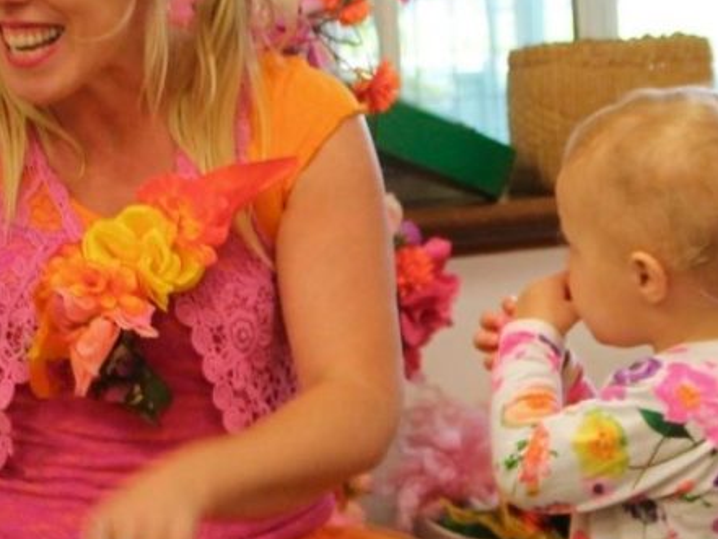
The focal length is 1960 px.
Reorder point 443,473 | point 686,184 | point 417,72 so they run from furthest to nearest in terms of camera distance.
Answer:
point 417,72 > point 443,473 > point 686,184

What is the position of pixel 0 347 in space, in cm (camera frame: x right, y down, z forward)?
(-33, 7, 178)

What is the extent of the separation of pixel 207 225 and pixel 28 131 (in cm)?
23

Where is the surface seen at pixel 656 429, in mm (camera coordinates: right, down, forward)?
(243, 130, 1613)

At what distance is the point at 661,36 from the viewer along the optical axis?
274 centimetres

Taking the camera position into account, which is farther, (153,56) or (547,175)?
(547,175)

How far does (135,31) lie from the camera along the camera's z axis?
1799 millimetres

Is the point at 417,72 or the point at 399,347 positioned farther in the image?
the point at 417,72

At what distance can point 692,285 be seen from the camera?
166 centimetres

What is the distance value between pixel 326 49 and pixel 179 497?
31.3 inches

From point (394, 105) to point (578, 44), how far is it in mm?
296

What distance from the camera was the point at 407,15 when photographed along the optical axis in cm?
286

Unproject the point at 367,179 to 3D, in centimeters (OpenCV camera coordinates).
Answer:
(1, -8, 184)

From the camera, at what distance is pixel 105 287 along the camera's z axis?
5.55 feet

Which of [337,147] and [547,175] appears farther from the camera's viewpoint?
[547,175]

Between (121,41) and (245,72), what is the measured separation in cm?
13

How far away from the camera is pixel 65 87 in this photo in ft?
5.74

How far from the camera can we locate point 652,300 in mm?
1666

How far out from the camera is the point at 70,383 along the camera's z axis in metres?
1.80

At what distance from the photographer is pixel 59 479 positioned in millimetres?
1795

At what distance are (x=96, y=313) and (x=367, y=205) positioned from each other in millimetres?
287

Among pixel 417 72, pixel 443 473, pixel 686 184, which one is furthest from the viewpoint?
pixel 417 72

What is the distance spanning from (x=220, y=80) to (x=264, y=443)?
0.38m
